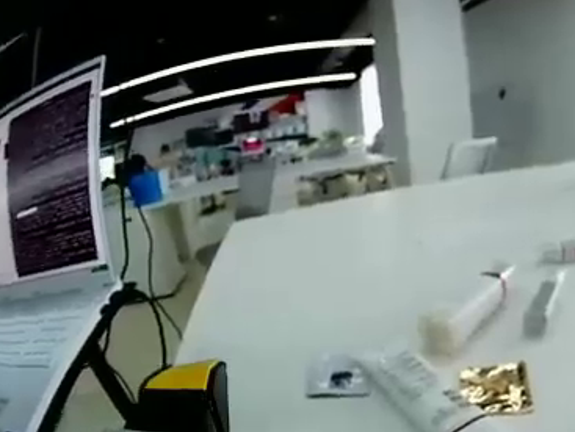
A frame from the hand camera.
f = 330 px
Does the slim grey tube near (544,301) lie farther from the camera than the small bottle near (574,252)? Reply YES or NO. NO
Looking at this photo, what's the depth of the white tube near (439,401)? 20.2 cm
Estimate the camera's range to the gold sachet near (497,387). 21.6 cm
